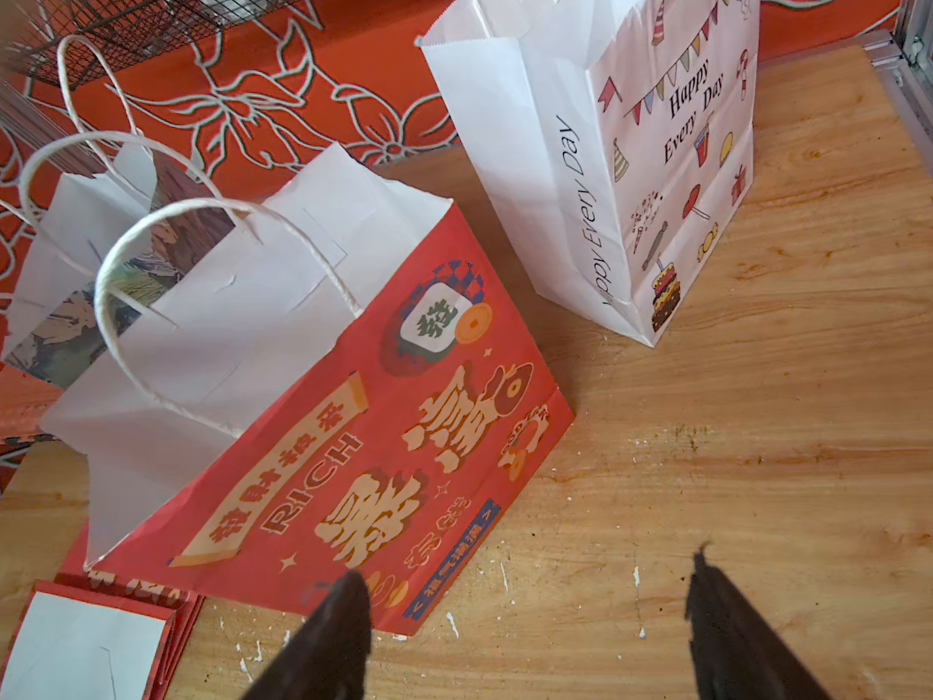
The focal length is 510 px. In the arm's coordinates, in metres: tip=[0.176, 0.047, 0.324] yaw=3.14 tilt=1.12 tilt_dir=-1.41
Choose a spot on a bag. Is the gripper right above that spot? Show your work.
Bag: at (594, 182)
Where the gripper would land: (683, 677)
Error right in the picture ≈ 0.000 m
Error up in the picture ≈ 0.244 m
Picture right, in the arm's axes = (cos(yaw), sin(yaw)) = (cos(3.14), sin(3.14)) = (-1.000, 0.002)
Picture up, in the arm's axes = (-sin(yaw), cos(yaw)) = (-0.002, -1.000)
Move = error right × picture right + error up × picture up = 0.000 × (-1.000, 0.002) + 0.244 × (-0.002, -1.000) = (0.000, -0.244) m
Goal = tip + move = (0.176, 0.047) + (0.000, -0.244) = (0.176, -0.197) m
Length of the move = √(0.000² + (-0.244)²) = 0.244 m
Lined up (within 0.02 m)? 0.244 ≥ 0.02, so no
